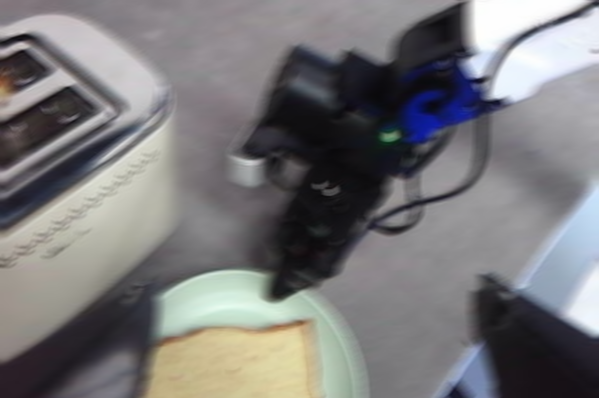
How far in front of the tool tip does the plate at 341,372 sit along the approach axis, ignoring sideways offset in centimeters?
Roughly 31.4 cm.

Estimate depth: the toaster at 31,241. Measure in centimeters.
Approximately 40.5 cm.

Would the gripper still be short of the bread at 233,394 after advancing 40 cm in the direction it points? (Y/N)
N.

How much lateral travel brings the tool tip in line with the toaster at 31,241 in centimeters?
Probably 18.4 cm to the left.

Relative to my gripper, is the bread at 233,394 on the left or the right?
Left, as far as I can tell.

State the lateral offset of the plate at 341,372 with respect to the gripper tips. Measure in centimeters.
1.9 cm to the right.

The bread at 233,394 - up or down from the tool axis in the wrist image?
The gripper should go down.

